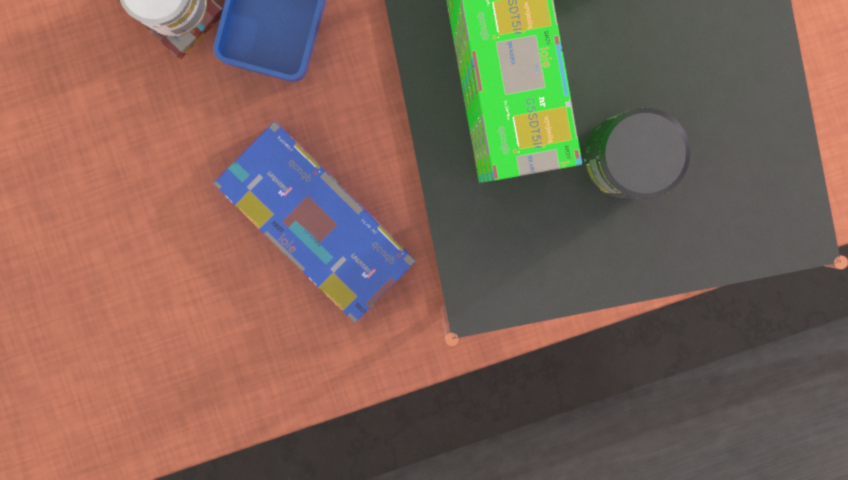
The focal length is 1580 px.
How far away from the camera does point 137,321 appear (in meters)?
1.593

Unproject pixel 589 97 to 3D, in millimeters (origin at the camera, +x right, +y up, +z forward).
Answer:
(132, 114, 1259)

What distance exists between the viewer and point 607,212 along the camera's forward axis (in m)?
1.261

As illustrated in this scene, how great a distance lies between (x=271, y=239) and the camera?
1.555 m

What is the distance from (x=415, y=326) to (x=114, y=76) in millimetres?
393

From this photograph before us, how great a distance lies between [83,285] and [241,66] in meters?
0.275

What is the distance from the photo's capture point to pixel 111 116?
5.204ft

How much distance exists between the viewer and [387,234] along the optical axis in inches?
61.22

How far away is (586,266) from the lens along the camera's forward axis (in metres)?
1.263

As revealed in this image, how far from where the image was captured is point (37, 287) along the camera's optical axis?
1.592 meters

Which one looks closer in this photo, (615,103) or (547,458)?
(615,103)

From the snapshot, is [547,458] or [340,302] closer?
[340,302]

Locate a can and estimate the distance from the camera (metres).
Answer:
(637, 154), 1.138 metres

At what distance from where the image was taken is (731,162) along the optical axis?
1.260m

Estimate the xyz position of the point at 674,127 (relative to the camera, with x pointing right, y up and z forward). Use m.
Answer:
(0.181, 0.081, 1.137)

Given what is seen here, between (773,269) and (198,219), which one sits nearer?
(773,269)

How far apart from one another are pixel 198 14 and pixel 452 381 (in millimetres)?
868

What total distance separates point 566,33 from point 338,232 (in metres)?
0.391
